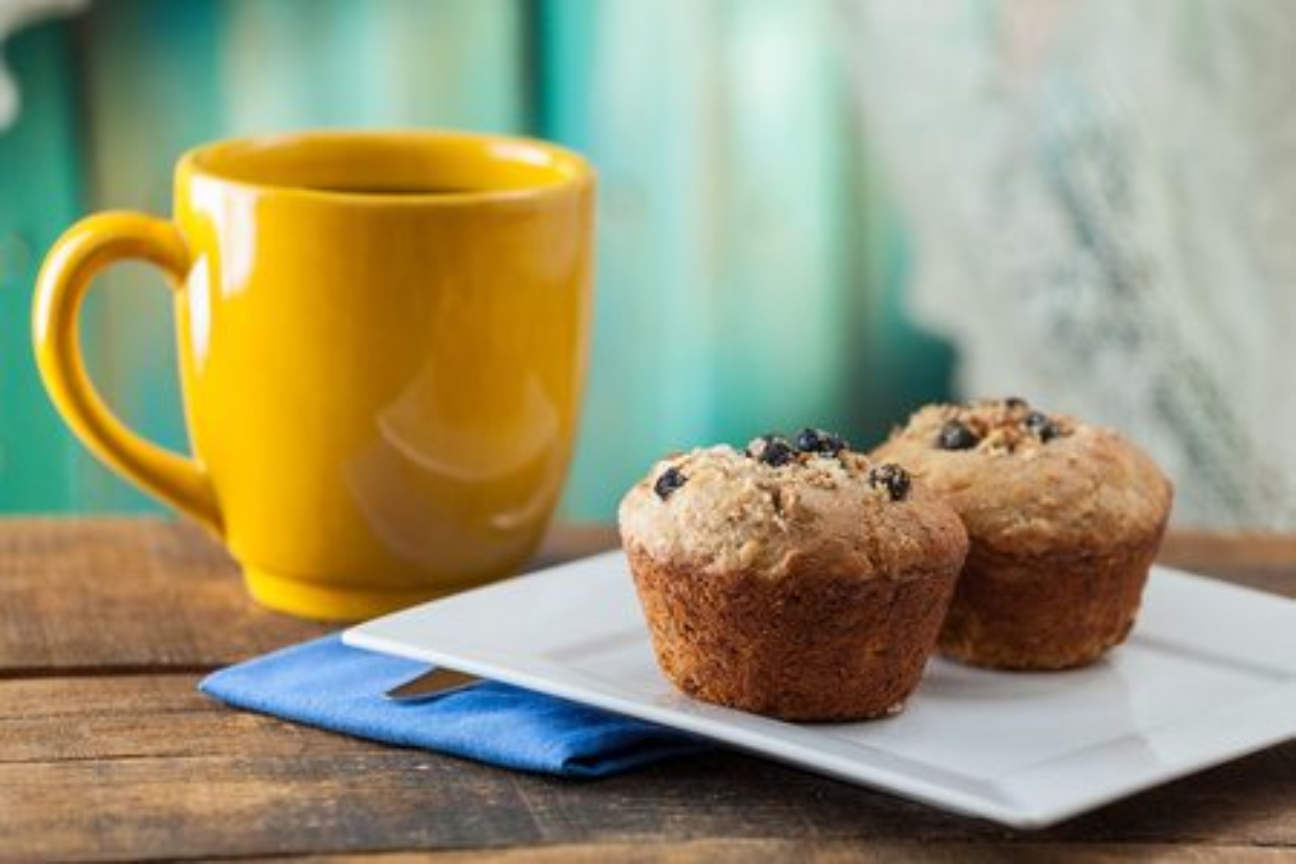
Measured along its longest side, the mug rim is about 10.0 cm.
To grasp the muffin at [790, 577], the gripper must open about 6.5 cm.
The segment joining the muffin at [790, 577] and the mug handle at [73, 370] has a length of 18.1 cm.
The longest measurement of the mug handle is around 7.7 cm.
Of the two, the muffin at [790, 577] and the mug handle, the one nearest the camera is the muffin.
Seen from the camera, the blue cloth napkin lies at a depth of 51.6 cm.
The breadth of the mug handle is about 3.8 cm.
